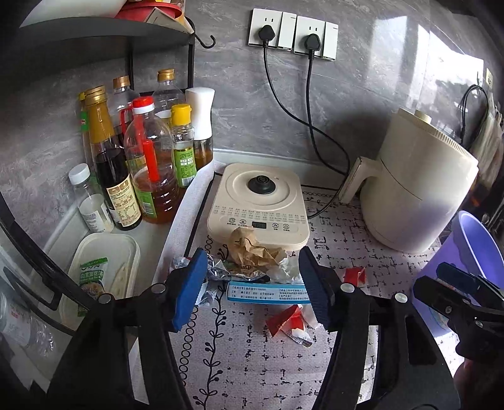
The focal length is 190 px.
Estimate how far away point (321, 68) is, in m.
0.31
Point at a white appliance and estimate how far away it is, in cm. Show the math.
Pixel: (261, 198)
Opposite edges: (214, 201), (305, 211)
Size in the image = √((305 - 214)² + (211 - 201)²) = 92 px
Real size ≈ 16.9 cm
Distance from the camera = focal length × real size / size in the image = 190 × 16.9 / 92 = 34.9 cm
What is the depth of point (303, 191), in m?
0.45
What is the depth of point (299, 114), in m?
0.39
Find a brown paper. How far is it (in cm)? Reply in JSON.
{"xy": [247, 252], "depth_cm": 24.2}
